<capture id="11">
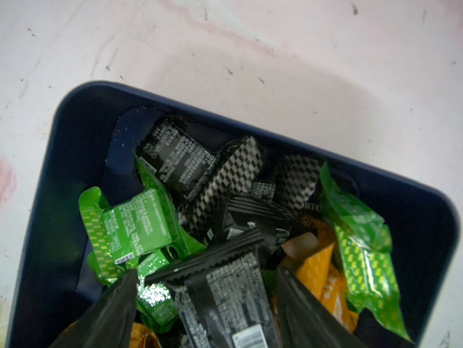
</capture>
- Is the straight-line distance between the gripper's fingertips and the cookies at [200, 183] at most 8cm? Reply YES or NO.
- YES
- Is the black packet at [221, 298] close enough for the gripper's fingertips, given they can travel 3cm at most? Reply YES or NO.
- YES
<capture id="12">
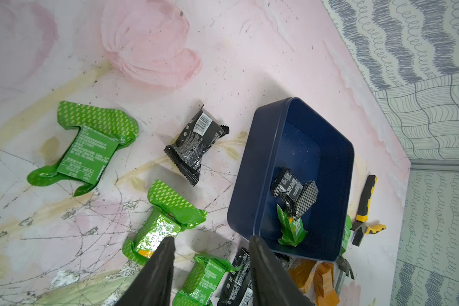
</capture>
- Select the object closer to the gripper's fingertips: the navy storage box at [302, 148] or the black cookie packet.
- the black cookie packet
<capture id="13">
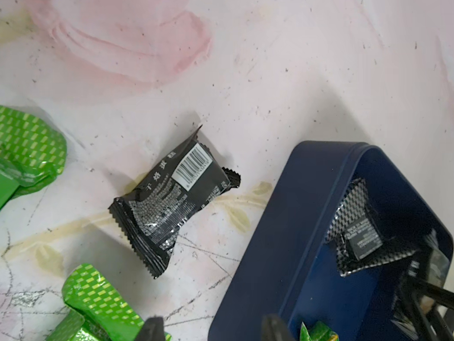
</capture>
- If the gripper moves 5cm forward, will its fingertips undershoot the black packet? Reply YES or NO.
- YES
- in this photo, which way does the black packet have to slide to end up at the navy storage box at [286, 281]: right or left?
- right
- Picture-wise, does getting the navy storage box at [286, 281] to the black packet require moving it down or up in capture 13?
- up
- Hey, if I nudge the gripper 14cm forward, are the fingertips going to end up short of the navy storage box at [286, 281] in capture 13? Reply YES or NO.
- NO
